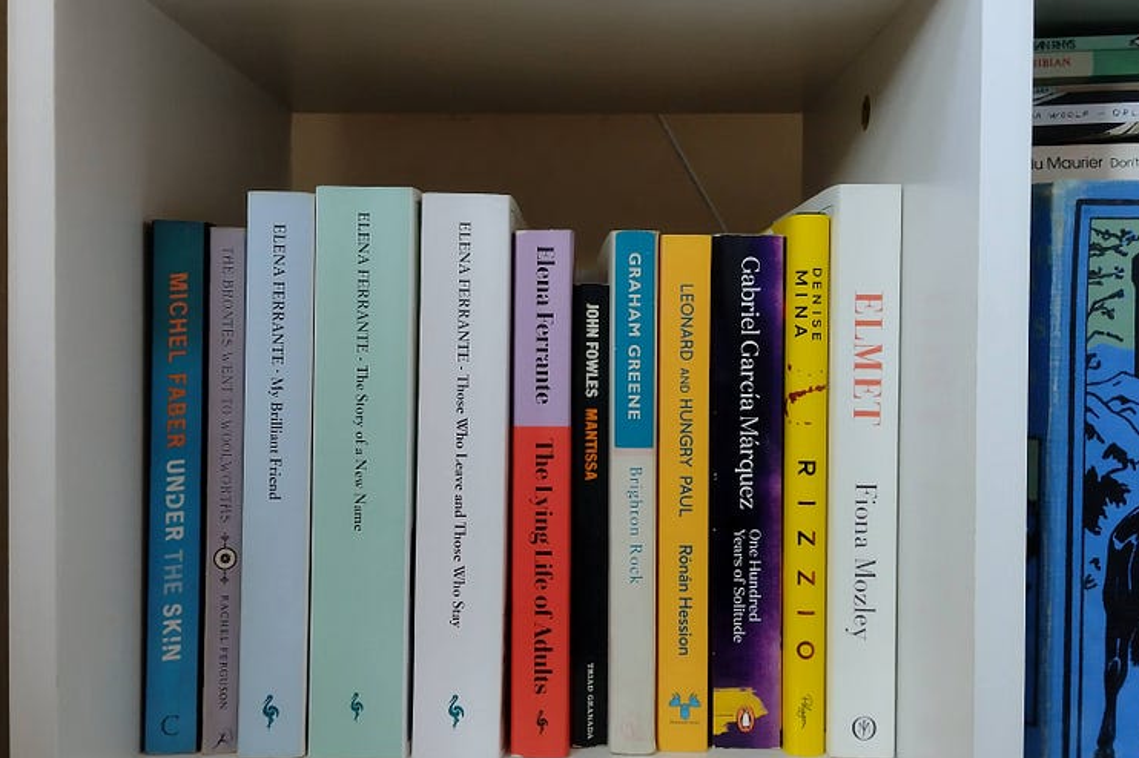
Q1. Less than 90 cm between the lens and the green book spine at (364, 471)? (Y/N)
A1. Y

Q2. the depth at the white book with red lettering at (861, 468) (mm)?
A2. 569 mm, roughly.

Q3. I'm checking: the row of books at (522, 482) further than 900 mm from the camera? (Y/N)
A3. N

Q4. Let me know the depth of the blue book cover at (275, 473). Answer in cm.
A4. Around 56.9 cm.

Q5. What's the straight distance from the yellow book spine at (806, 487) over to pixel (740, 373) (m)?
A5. That's roughly 0.049 m.

